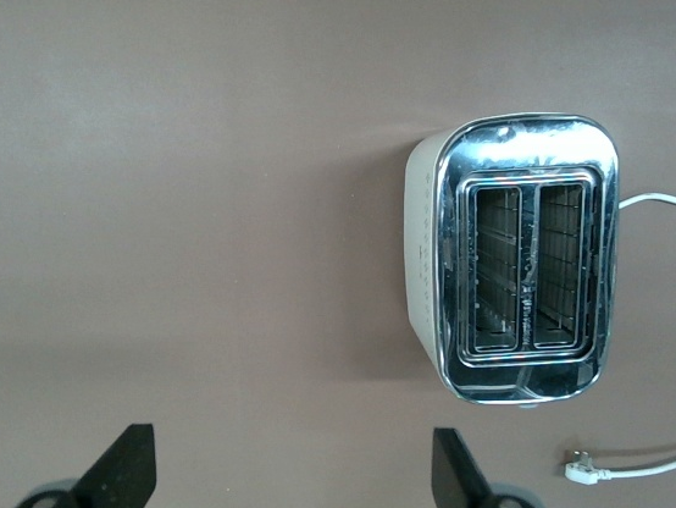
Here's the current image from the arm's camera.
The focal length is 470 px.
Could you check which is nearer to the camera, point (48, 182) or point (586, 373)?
point (586, 373)
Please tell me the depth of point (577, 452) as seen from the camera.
~0.625 metres
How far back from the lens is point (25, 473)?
~0.602 metres
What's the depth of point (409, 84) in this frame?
~0.544 metres
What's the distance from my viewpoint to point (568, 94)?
~0.552 metres
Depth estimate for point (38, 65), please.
~0.527 metres
